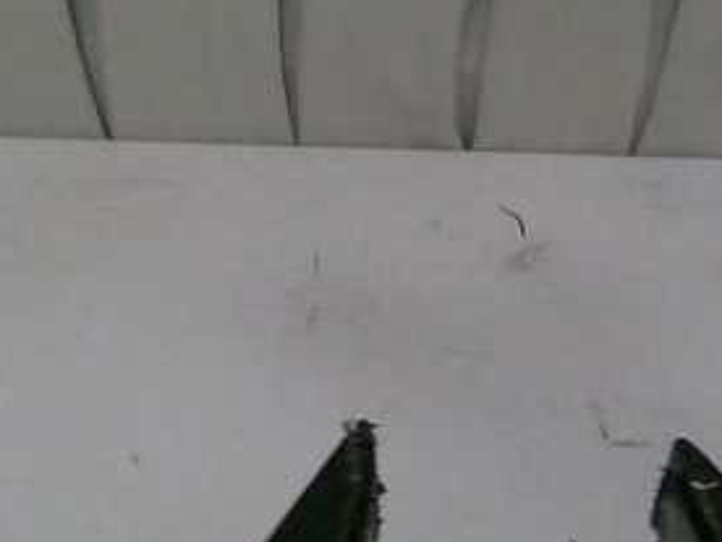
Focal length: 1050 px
> Give me the depth of the spot at pixel (459, 260). Report lengths in m.
0.592 m
> Is the spot at pixel (613, 449) in front of the spot at pixel (43, 284), as seen from the camera? Return a boolean.
true
> What's the camera's distance to the spot at pixel (597, 367) in m?
0.516 m
> quick q: the spot at pixel (558, 475) farther from cam than the spot at pixel (150, 349)? Return a boolean.
false
> What's the distance to the spot at pixel (621, 469) from the camera position in m?
0.460 m
